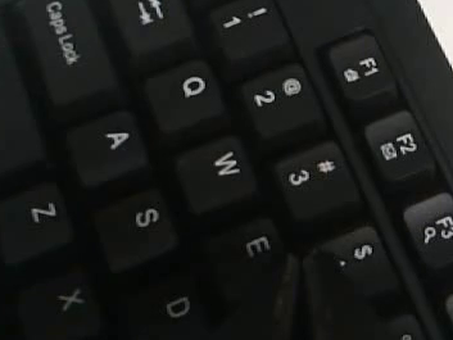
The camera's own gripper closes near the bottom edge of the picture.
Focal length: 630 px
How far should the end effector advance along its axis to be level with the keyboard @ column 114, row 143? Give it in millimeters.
about 25mm
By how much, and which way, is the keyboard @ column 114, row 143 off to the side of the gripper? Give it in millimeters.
38mm to the left
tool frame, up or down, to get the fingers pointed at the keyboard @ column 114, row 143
up
